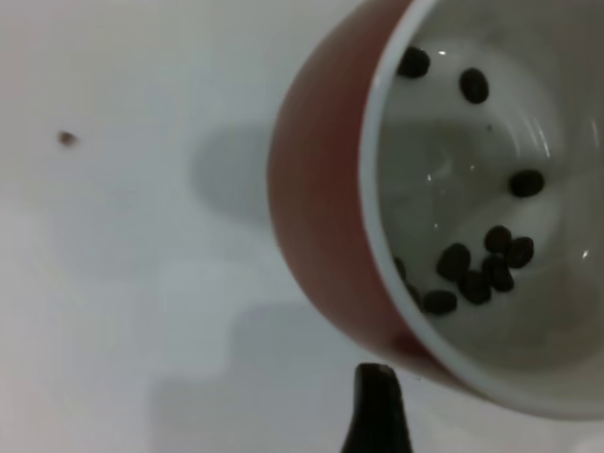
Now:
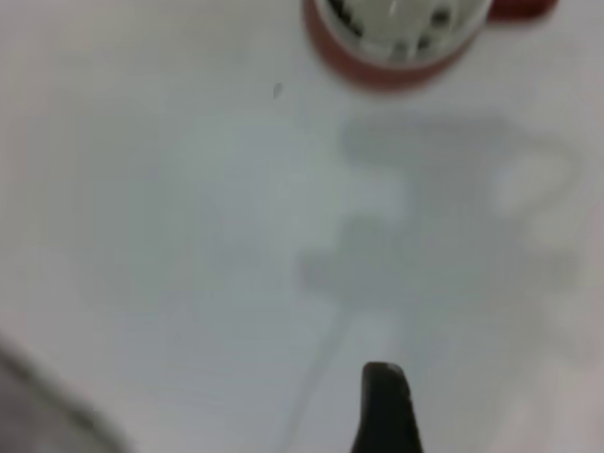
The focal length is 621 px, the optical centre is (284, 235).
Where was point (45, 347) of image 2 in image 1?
out of view
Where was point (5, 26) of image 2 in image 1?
out of view
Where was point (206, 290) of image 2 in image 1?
out of view
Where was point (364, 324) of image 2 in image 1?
out of view
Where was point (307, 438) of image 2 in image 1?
out of view
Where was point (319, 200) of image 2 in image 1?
[131, 406]
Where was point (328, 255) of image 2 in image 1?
out of view
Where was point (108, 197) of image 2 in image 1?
out of view
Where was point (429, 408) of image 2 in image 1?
out of view
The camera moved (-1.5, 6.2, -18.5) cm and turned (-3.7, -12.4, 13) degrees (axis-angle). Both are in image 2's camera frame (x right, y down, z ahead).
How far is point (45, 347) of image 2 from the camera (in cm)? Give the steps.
Same point in image 1: out of view, so can't triangulate
Depth by eye: about 40.0 cm
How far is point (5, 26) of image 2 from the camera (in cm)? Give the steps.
Same point in image 1: out of view, so can't triangulate
Depth by eye: about 36.7 cm
